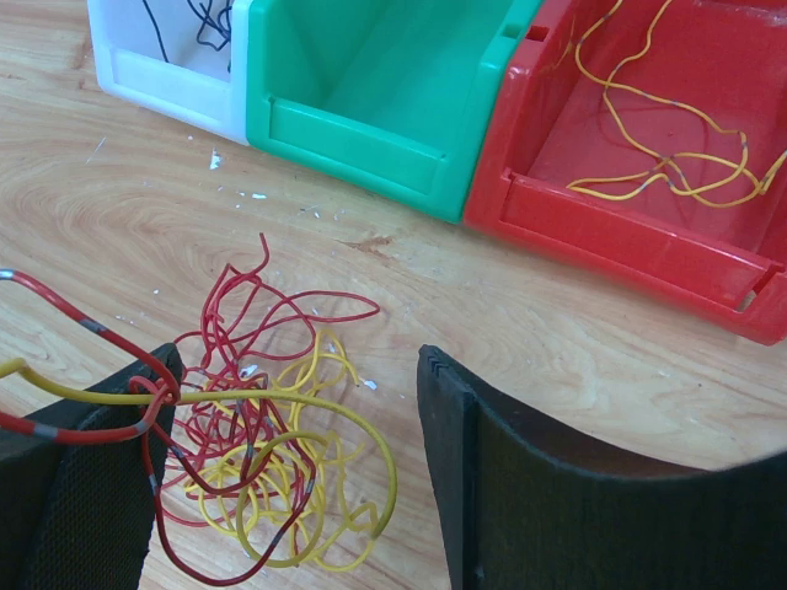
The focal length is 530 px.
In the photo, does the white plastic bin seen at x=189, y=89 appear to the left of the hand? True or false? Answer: True.
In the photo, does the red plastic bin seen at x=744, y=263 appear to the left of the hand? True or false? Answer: False.
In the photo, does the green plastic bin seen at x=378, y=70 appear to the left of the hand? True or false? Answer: False.
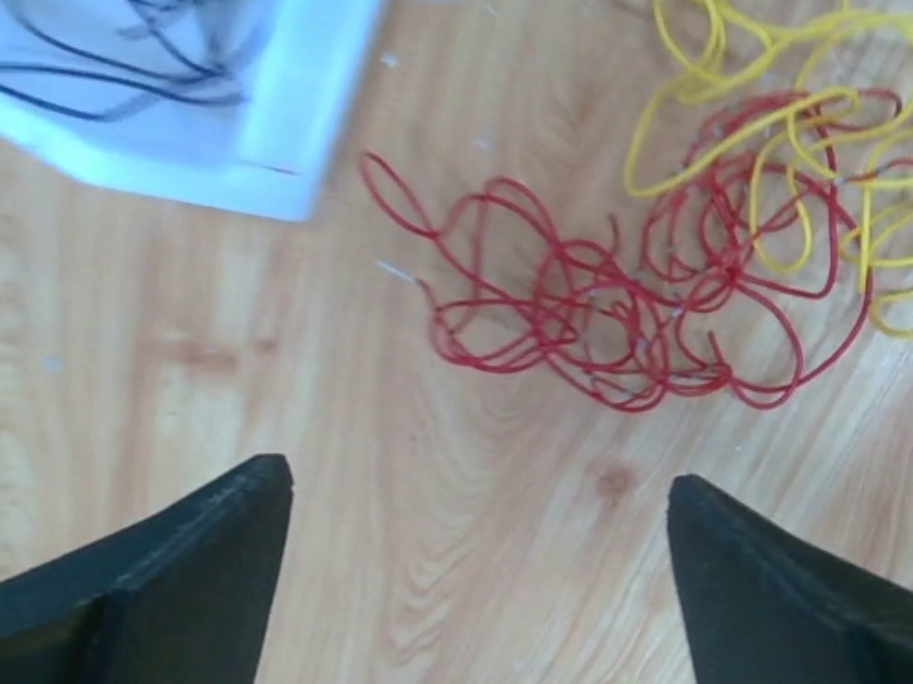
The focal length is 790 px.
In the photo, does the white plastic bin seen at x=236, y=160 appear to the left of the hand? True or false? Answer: True.
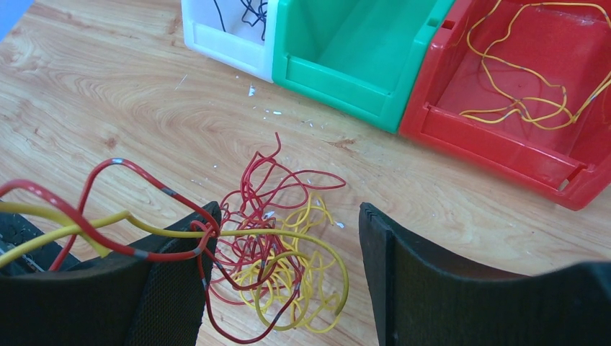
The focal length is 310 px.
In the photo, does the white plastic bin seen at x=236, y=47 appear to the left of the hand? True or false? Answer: True.
